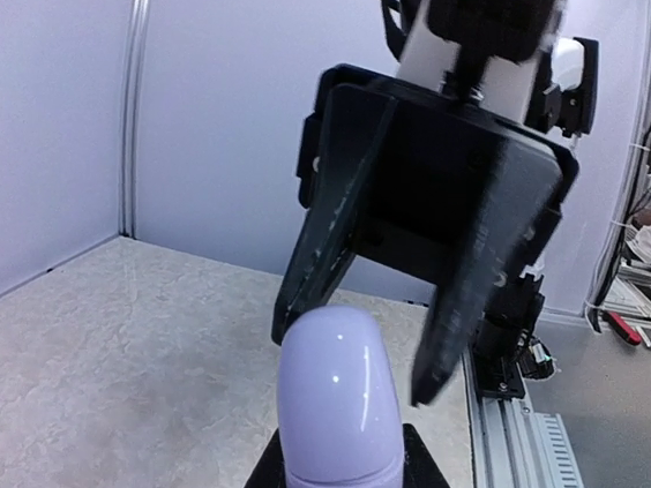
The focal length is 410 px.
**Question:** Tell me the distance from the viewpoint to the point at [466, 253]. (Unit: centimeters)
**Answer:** 10.0

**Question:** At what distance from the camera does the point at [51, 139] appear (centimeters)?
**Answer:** 60.4

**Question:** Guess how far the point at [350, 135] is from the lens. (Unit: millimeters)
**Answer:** 119

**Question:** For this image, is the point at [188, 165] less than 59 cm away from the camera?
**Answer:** No.

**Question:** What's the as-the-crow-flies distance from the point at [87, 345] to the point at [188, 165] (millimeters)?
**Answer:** 459

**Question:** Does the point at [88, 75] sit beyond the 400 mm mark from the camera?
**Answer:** Yes.

